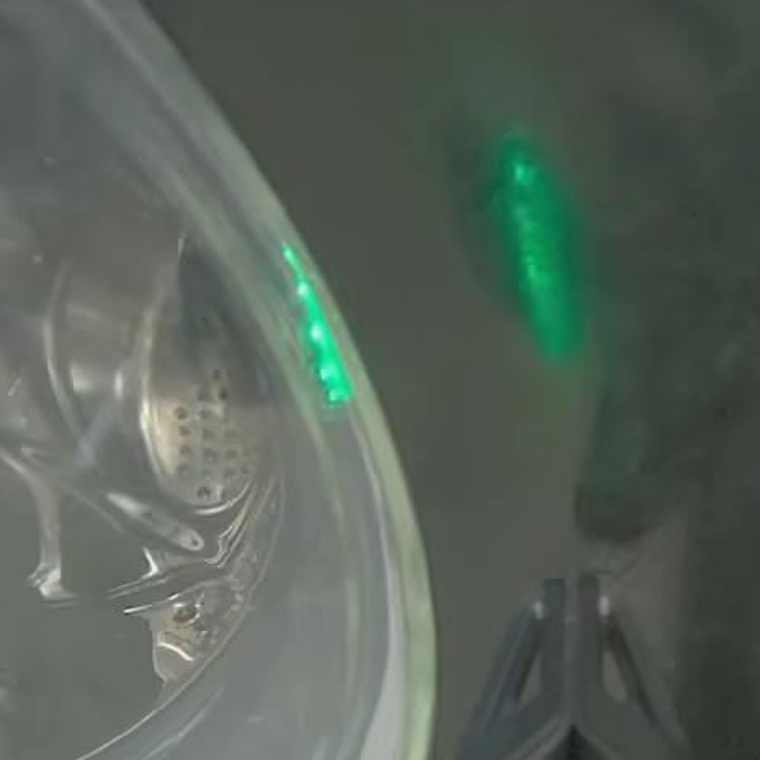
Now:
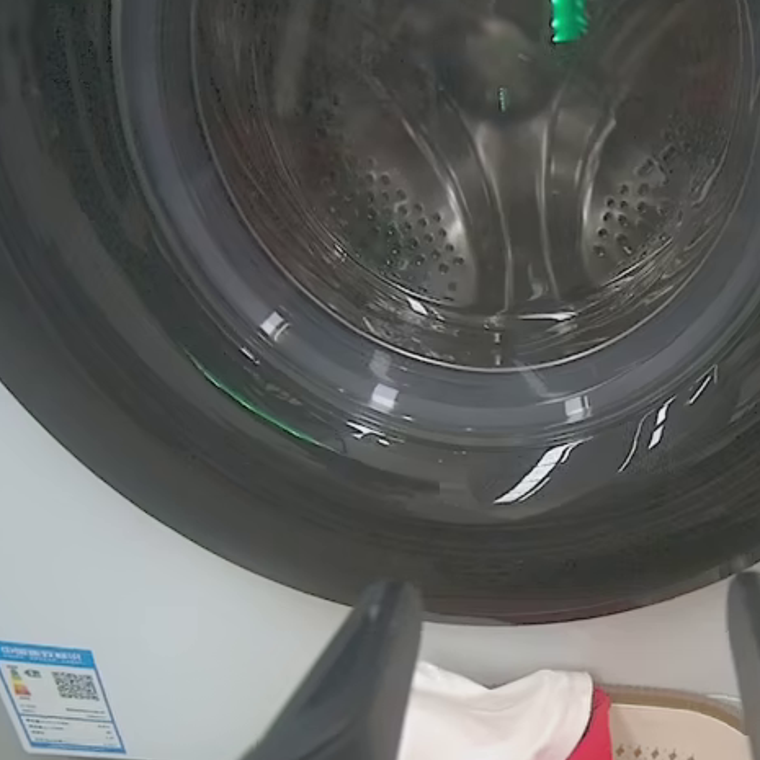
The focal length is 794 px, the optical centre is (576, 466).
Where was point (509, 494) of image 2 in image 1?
out of view
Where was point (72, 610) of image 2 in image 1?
out of view
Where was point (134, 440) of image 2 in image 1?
out of view
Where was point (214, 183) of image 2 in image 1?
out of view
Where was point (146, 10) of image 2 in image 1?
out of view
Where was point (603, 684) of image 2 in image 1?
out of view
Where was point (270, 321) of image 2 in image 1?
out of view
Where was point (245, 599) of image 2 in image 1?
out of view
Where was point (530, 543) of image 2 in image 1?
out of view
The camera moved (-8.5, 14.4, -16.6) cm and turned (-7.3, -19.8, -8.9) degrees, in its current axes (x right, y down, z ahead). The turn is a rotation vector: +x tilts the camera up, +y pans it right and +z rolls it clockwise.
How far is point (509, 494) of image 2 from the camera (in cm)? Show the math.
Match in image 1: out of view, so can't triangulate
Depth ≈ 42.4 cm
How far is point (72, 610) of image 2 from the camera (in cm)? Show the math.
Match in image 1: out of view, so can't triangulate
Depth ≈ 49.2 cm
